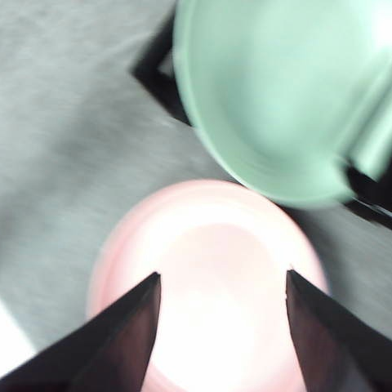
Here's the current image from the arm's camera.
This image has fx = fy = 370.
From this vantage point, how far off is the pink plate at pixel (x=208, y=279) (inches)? It's about 13.0 in away.
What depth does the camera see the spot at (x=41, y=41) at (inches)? Roughly 23.0 in.
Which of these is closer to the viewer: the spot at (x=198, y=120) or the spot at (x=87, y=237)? The nearer one is the spot at (x=198, y=120).
